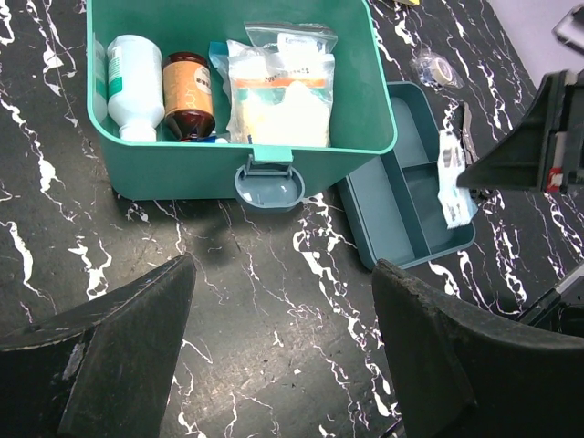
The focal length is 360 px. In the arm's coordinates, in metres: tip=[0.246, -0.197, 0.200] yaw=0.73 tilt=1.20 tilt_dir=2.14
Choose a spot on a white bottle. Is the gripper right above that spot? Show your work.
White bottle: at (137, 104)
Where the gripper would land: (200, 299)
Error right in the picture ≈ -0.072 m
Error up in the picture ≈ 0.150 m
Picture right, in the arm's axes = (cos(yaw), sin(yaw)) = (cos(0.73), sin(0.73)) = (0.745, 0.667)
Picture up, in the arm's axes = (-sin(yaw), cos(yaw)) = (-0.667, 0.745)
Move = error right * picture right + error up * picture up = -0.072 * (0.745, 0.667) + 0.150 * (-0.667, 0.745) = (-0.154, 0.064) m
New position = tip + move = (0.246, -0.197) + (-0.154, 0.064) = (0.092, -0.133) m
Distance to move = sqrt((-0.154)^2 + 0.064^2) = 0.167 m
Lined up (within 0.02 m)? 0.167 >= 0.02, so no
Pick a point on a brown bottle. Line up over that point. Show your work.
Brown bottle: at (189, 119)
Where the gripper would land: (200, 299)
Error right in the picture ≈ -0.029 m
Error up in the picture ≈ 0.147 m
Picture right, in the arm's axes = (cos(yaw), sin(yaw)) = (cos(0.73), sin(0.73)) = (0.745, 0.667)
Picture up, in the arm's axes = (-sin(yaw), cos(yaw)) = (-0.667, 0.745)
Move = error right * picture right + error up * picture up = -0.029 * (0.745, 0.667) + 0.147 * (-0.667, 0.745) = (-0.120, 0.090) m
New position = tip + move = (0.246, -0.197) + (-0.120, 0.090) = (0.126, -0.107) m
Distance to move = sqrt((-0.120)^2 + 0.090^2) = 0.150 m
Lined up already (within 0.02 m)? 0.150 >= 0.02, so no
